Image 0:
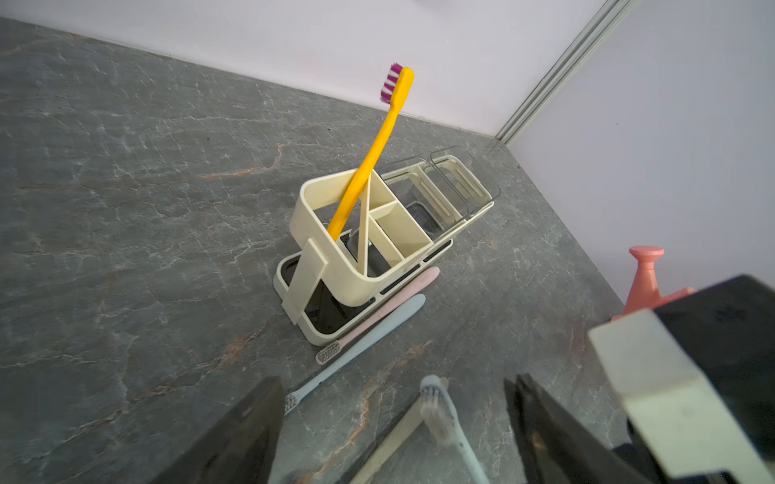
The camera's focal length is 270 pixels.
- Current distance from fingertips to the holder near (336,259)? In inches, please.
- Around 3.4 inches to the holder near (336,259).
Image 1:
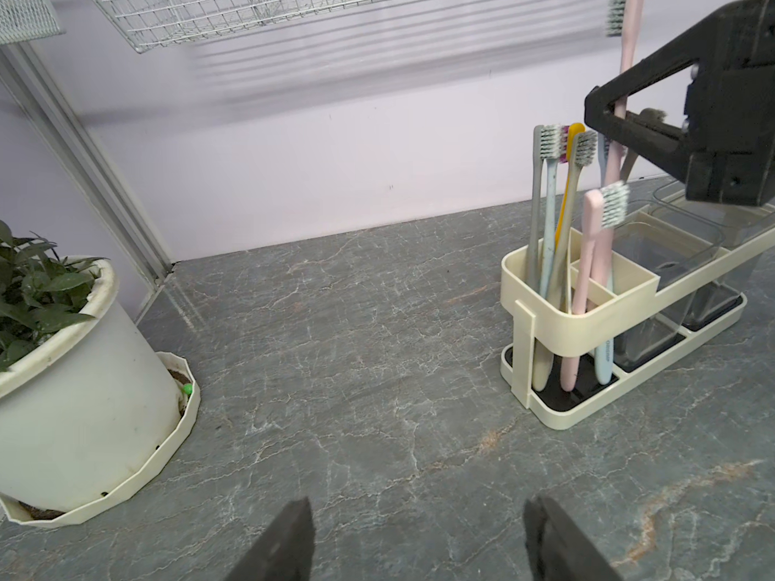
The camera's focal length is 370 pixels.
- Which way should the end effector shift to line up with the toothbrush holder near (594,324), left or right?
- Looks like right.
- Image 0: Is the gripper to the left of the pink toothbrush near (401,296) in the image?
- Yes
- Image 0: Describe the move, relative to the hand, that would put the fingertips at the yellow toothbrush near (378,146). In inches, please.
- About 0.4 inches left, 2.2 inches up and 5.6 inches forward.
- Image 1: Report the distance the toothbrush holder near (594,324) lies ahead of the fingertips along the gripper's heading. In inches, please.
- Approximately 5.7 inches.
